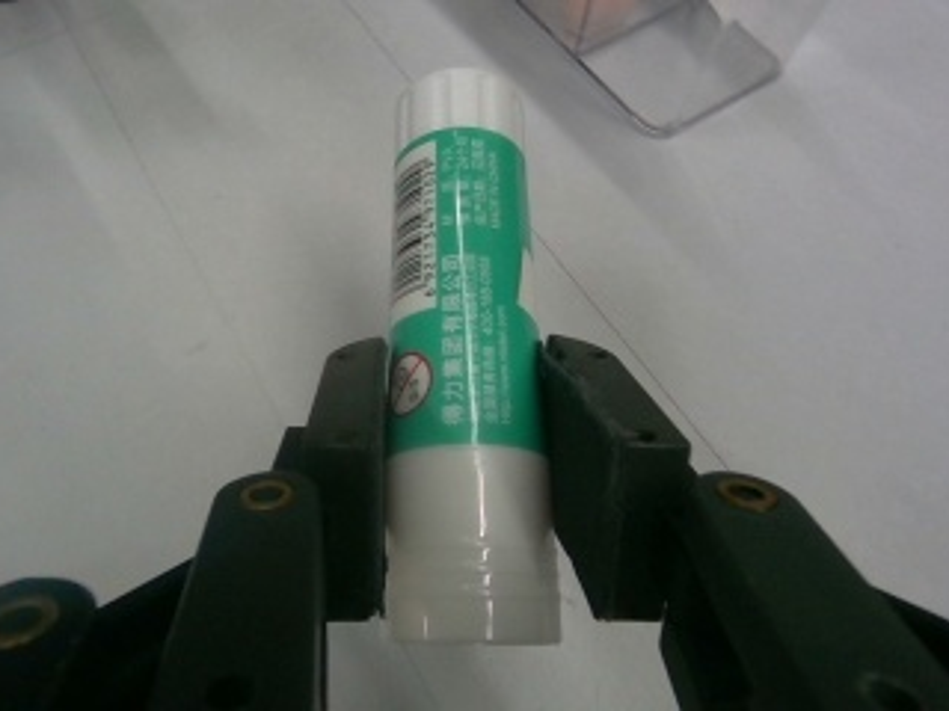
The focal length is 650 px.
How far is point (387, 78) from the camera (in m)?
0.219
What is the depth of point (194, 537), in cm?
16.1
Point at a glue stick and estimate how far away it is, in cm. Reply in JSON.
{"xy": [473, 567], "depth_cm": 8.3}
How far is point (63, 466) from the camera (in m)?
0.169
